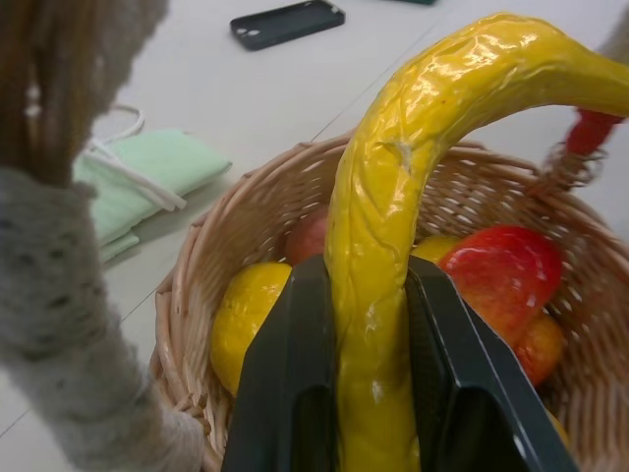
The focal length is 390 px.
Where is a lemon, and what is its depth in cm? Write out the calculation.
Pixel: (252, 294)
Opposite edges: (216, 374), (267, 263)
Size in pixels = √((267 − 216)² + (374 − 263)²) = 122 px
Actual size ≈ 6.2 cm
Distance = focal length × actual size / size in pixels = 390 × 6.2 / 122 = 19.8 cm
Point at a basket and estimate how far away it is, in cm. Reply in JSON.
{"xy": [479, 189], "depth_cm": 21.5}
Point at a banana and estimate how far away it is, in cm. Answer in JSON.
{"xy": [507, 64], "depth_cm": 9.0}
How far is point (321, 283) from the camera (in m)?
0.075
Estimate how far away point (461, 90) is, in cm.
8.6
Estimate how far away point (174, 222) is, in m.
0.325
